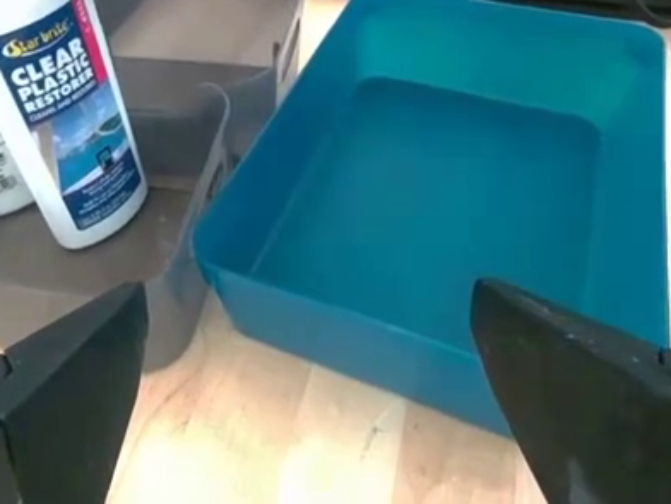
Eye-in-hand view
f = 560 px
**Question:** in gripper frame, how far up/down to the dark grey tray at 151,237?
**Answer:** 77 mm down

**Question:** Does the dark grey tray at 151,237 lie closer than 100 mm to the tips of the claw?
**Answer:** No

